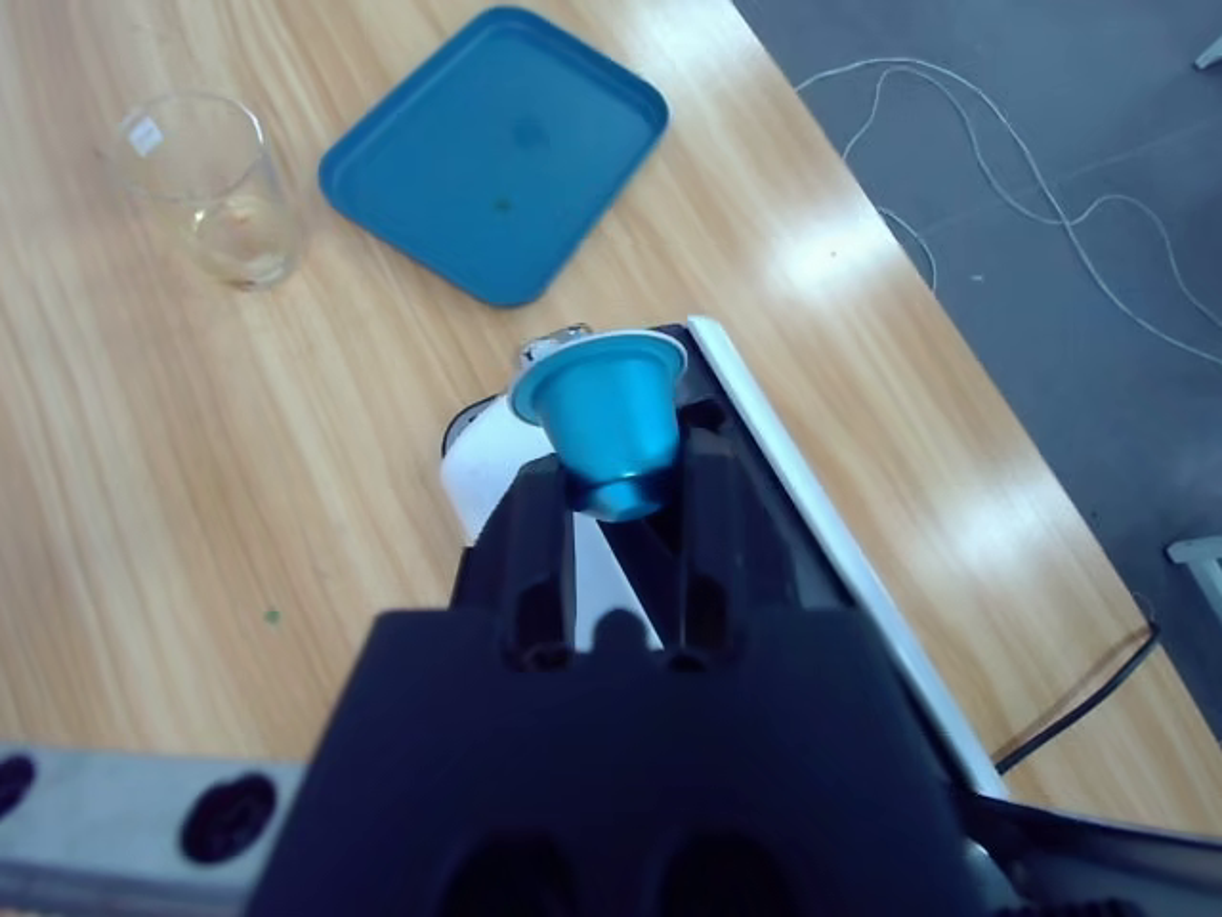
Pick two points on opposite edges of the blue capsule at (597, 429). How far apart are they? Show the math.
Physical span ≈ 3.7 cm
Edges: (597, 335), (597, 518)
Apparent span = 518 − 335 = 183 px
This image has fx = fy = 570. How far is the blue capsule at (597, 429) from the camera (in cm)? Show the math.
Distance = focal length × physical span / apparent span = 570 × 3.7 / 183 = 11.5 cm
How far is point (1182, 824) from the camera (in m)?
0.383
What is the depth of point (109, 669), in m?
0.284
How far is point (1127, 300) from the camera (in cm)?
160.9
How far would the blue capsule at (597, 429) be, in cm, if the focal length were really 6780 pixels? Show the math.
Distance = focal length × physical span / apparent span = 6780 × 3.7 / 183 = 137.1 cm
